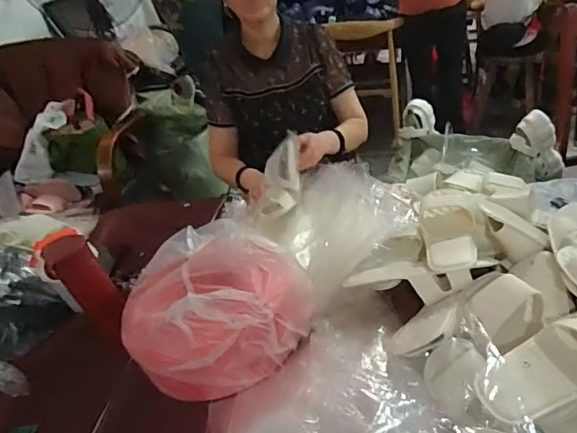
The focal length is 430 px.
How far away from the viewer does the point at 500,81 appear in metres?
2.573

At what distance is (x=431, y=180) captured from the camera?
982 millimetres

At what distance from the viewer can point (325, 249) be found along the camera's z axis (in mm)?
862

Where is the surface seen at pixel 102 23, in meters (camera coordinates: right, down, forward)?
(-0.717, -0.754, 2.058)

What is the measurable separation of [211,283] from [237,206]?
46.1 centimetres

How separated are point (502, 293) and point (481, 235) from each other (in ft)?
0.599

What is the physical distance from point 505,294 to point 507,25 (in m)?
1.945

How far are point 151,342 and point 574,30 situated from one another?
137.3 centimetres

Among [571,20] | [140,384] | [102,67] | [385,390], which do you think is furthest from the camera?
[102,67]

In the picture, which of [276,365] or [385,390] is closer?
[385,390]

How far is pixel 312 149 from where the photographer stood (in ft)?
3.608

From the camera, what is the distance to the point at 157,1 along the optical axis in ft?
8.608

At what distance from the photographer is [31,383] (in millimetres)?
818

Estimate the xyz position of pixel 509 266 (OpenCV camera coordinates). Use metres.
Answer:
(0.390, 0.086, 0.705)

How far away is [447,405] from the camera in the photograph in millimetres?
564

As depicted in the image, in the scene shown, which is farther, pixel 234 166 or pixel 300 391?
pixel 234 166

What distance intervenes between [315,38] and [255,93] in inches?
8.57

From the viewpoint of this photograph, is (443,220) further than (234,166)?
No

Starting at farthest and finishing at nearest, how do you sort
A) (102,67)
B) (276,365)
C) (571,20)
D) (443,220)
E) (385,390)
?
(102,67)
(571,20)
(443,220)
(276,365)
(385,390)

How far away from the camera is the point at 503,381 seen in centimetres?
47.8

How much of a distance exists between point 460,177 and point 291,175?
399 mm

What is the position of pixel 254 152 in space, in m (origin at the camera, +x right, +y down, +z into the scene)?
(-0.081, -0.169, 1.281)

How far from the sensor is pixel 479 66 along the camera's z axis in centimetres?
229.3
